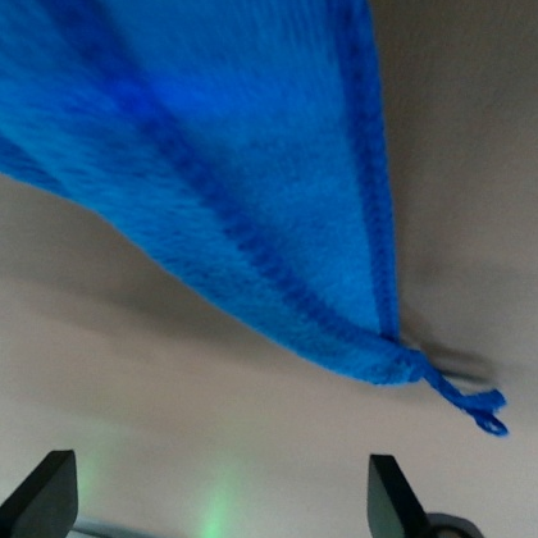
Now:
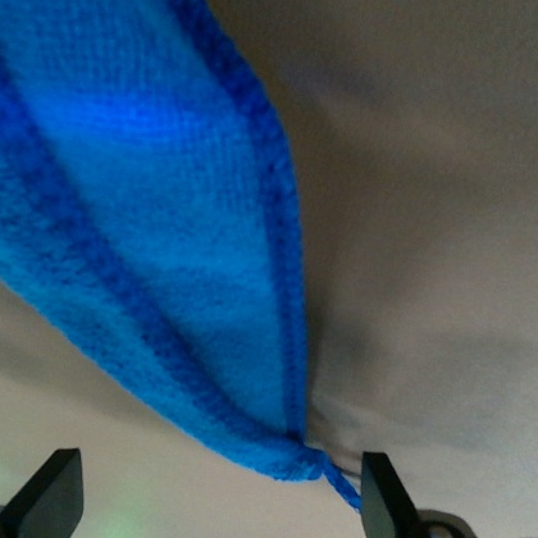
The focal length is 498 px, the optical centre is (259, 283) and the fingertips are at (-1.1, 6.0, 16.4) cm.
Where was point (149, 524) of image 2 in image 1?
[254, 459]
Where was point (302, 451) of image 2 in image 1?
[400, 351]
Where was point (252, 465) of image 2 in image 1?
[350, 370]
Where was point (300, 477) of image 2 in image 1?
[400, 379]
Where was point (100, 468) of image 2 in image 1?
[202, 408]
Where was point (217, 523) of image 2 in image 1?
[321, 447]
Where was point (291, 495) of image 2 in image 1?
[393, 402]
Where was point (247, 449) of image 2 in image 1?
[342, 350]
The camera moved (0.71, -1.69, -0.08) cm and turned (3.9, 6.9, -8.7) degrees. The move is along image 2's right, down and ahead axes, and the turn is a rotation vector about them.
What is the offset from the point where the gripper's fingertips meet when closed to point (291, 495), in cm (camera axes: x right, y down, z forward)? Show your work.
Same point in image 1: (393, 402)
Lens distortion: small
Without the rotation = (393, 402) rotated by (-3.9, -6.9, 8.7) degrees = (311, 450)
Parallax in y = 450 − 495 = -45 px
Pixels from centre = 450 − 283 = 167 px
Depth = (focal length × move down − pixels from centre × move ahead) / parallax = (498 × (-1.69) − 167 × (-0.08)) / (-45) = (-841.62 − (-13.36)) / (-45) = -828.26 / (-45) = 18.4 cm
Right of the camera = (x − centre x) × depth / focal length = (291 − 259) × 18.4 / 498 = 1.2 cm
Down from the camera = (y − centre y) × depth / focal length = (495 − 283) × 18.4 / 498 = 7.8 cm
Offset = (right, down, depth) − fingertips = (1.2, 7.8, 18.4) − (-1.1, 6.0, 16.4) = (2.3, 1.8, 2.0) cm
Between the fingers? no
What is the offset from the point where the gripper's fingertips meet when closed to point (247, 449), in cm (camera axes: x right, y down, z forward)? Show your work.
Same point in image 1: (342, 350)
Lens distortion: small
Without the rotation = (342, 350) rotated by (-3.9, -6.9, 8.7) degrees = (269, 391)
Parallax in y = 391 − 449 = -58 px
Pixels from centre = 391 − 283 = 108 px
Depth = (focal length × move down − pixels from centre × move ahead) / parallax = (498 × (-1.69) − 108 × (-0.08)) / (-58) = (-841.62 − (-8.64)) / (-58) = -832.98 / (-58) = 14.4 cm
Right of the camera = (x − centre x) × depth / focal length = (247 − 259) × 14.4 / 498 = -0.3 cm
Down from the camera = (y − centre y) × depth / focal length = (449 − 283) × 14.4 / 498 = 4.8 cm
Offset = (right, down, depth) − fingertips = (-0.3, 4.8, 14.4) − (-1.1, 6.0, 16.4) = (0.8, -1.2, -2.0) cm
Between the fingers? maybe
